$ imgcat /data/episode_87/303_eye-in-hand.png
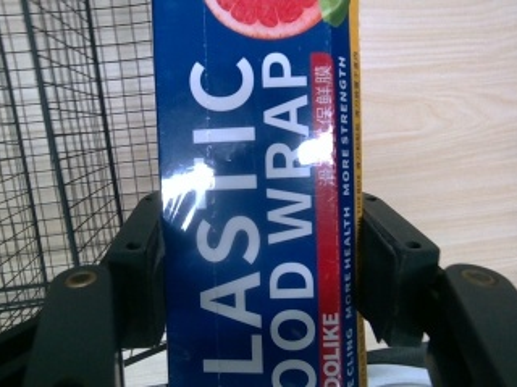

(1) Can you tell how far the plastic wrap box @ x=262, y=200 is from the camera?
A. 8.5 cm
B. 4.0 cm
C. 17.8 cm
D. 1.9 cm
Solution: A. 8.5 cm
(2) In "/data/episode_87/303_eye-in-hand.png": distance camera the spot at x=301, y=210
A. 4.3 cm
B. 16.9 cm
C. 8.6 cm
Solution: C. 8.6 cm
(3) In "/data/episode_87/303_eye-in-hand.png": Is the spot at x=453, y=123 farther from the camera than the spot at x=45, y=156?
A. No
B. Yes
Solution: B. Yes
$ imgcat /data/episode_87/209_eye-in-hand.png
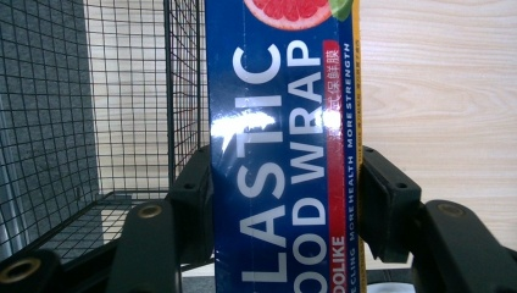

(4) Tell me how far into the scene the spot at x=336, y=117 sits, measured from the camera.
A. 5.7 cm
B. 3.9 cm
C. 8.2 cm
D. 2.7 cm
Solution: C. 8.2 cm
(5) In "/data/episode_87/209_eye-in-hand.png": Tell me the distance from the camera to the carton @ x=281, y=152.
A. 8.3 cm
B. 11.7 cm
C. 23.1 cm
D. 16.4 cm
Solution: A. 8.3 cm
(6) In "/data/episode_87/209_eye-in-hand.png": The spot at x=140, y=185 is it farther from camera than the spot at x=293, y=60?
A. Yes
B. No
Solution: A. Yes
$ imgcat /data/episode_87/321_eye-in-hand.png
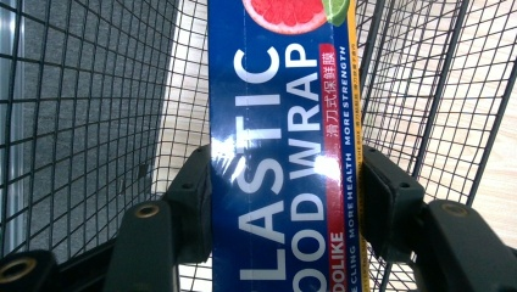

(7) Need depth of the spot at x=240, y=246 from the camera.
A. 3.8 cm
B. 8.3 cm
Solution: B. 8.3 cm
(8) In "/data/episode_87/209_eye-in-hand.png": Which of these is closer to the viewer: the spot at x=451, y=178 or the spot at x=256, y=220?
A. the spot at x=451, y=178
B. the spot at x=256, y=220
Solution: B. the spot at x=256, y=220
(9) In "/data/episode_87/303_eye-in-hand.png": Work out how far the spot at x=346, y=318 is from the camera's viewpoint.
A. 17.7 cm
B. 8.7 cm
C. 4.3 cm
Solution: B. 8.7 cm
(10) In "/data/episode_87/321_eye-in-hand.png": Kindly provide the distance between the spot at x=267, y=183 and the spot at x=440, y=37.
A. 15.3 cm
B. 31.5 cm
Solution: B. 31.5 cm
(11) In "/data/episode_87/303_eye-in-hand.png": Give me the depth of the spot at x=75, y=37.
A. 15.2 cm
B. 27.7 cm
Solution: B. 27.7 cm
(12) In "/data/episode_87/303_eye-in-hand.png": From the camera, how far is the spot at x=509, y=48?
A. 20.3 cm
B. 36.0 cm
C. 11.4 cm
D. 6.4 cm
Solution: B. 36.0 cm
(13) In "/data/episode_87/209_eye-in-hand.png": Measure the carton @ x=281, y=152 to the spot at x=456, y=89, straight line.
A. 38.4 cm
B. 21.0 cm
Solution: A. 38.4 cm
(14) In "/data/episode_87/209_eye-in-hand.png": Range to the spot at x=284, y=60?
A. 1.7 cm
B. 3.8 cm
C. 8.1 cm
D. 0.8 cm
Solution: C. 8.1 cm
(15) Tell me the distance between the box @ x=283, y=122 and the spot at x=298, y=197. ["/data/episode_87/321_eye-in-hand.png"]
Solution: 2.4 cm
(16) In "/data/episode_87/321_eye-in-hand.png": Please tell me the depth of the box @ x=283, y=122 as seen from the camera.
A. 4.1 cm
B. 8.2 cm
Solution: B. 8.2 cm
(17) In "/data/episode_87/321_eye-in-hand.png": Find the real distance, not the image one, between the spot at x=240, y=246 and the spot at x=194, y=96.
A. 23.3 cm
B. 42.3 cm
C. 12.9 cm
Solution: A. 23.3 cm
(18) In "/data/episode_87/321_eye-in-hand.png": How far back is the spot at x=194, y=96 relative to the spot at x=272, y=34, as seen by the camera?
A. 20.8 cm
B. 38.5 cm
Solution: A. 20.8 cm
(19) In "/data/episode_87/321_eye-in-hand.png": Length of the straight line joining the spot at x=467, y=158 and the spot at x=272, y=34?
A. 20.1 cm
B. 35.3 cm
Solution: B. 35.3 cm
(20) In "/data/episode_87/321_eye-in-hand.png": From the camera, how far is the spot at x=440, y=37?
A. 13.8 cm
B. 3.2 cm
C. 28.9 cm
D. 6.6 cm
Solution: C. 28.9 cm
